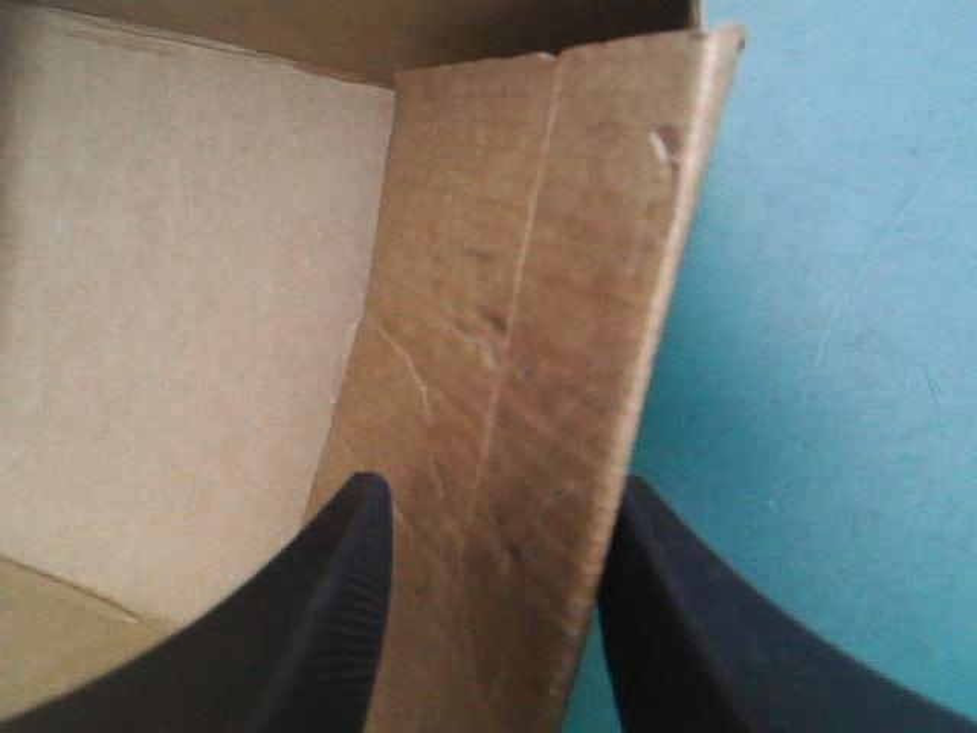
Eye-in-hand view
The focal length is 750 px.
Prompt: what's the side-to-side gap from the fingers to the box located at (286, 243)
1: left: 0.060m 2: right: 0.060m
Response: 1

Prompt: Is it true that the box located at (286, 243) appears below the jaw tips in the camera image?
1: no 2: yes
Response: 1

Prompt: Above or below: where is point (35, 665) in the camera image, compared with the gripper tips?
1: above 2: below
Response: 2

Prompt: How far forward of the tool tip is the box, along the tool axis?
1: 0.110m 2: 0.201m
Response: 1

